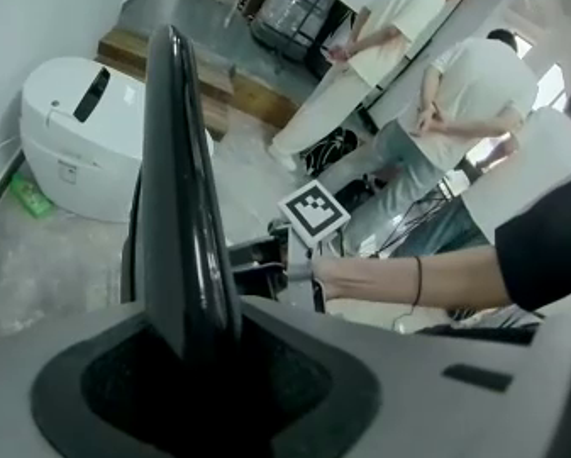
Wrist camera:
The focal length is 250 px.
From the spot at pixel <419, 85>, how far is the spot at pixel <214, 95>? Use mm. roughly 2162 mm
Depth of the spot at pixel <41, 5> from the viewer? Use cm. It's 37.0 cm away.
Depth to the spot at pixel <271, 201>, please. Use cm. Around 167.4 cm.
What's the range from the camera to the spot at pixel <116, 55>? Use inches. It's roughly 46.6 in from the lens.
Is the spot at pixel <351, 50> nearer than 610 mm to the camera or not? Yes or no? no
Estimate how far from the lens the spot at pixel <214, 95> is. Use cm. 164.0 cm from the camera.
